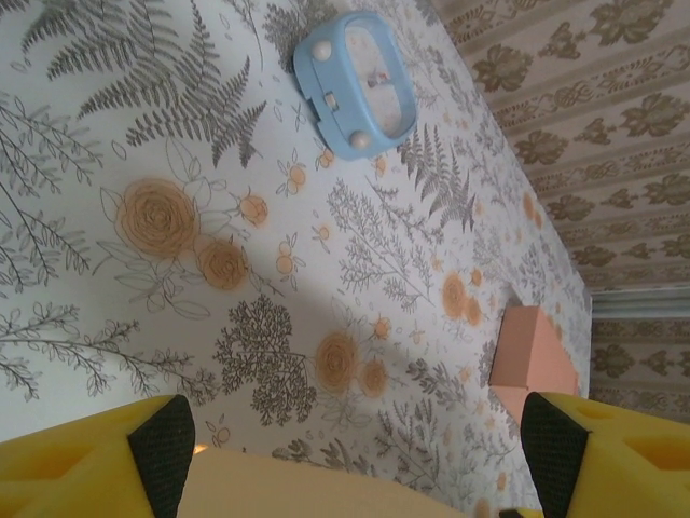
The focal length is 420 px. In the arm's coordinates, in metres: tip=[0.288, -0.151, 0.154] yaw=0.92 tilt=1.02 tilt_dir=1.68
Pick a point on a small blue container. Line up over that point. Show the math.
Small blue container: at (356, 134)
Spot straight below the gripper: (114, 376)
Offset right in the picture ≈ 0.118 m
Offset up in the picture ≈ 0.144 m
Picture right, in the arm's axes = (cos(yaw), sin(yaw)) = (cos(0.92), sin(0.92)) = (0.606, 0.796)
Picture up, in the arm's axes = (-sin(yaw), cos(yaw)) = (-0.796, 0.606)
Move = offset right * picture right + offset up * picture up = 0.118 * (0.606, 0.796) + 0.144 * (-0.796, 0.606) = (-0.043, 0.181) m
Target = tip + move = (0.288, -0.151) + (-0.043, 0.181) = (0.245, 0.030) m
Length of the move = sqrt((-0.043)^2 + 0.181^2) = 0.186 m
Already lined up (within 0.02 m)? 0.186 >= 0.02, so no
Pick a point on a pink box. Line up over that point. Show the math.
Pink box: at (533, 362)
Spot straight below the gripper: (114, 376)
Offset right in the picture ≈ 0.394 m
Offset up in the picture ≈ -0.014 m (measured parallel to the ground, though from here the point appears above the landing spot)
Picture right, in the arm's axes = (cos(yaw), sin(yaw)) = (cos(0.92), sin(0.92)) = (0.606, 0.796)
Picture up, in the arm's axes = (-sin(yaw), cos(yaw)) = (-0.796, 0.606)
Move = offset right * picture right + offset up * picture up = 0.394 * (0.606, 0.796) + (-0.014) * (-0.796, 0.606) = (0.250, 0.305) m
Target = tip + move = (0.288, -0.151) + (0.250, 0.305) = (0.538, 0.154) m
Length of the move = sqrt(0.250^2 + 0.305^2) = 0.394 m
Already lined up (within 0.02 m)? 0.394 >= 0.02, so no
